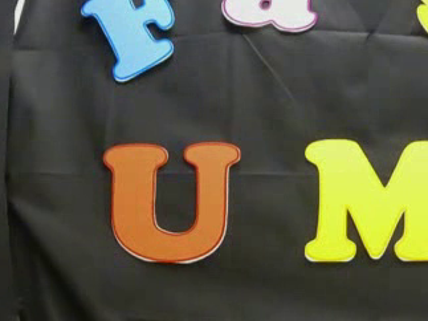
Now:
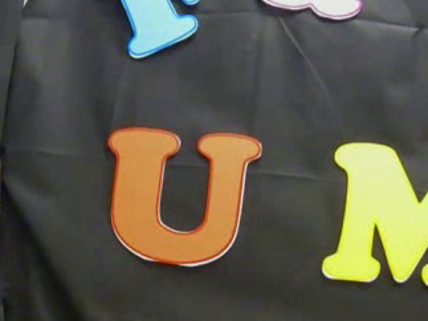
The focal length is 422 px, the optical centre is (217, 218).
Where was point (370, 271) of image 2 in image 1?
[347, 251]
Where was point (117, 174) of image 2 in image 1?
[113, 187]
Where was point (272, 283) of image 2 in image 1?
[261, 271]
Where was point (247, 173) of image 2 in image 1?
[229, 175]
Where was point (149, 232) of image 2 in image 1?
[147, 236]
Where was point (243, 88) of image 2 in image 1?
[218, 100]
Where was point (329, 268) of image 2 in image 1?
[311, 253]
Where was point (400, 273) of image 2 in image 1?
[375, 251]
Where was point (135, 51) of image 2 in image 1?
[120, 75]
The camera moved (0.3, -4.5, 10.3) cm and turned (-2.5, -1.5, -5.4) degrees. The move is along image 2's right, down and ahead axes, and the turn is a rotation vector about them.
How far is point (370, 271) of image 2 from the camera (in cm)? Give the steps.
Match in image 1: (347, 251)
Lens distortion: too large to triangulate
Depth by eye ≈ 78.5 cm
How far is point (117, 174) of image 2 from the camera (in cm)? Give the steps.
Match in image 1: (113, 187)
Lens distortion: too large to triangulate
Depth by eye ≈ 85.9 cm
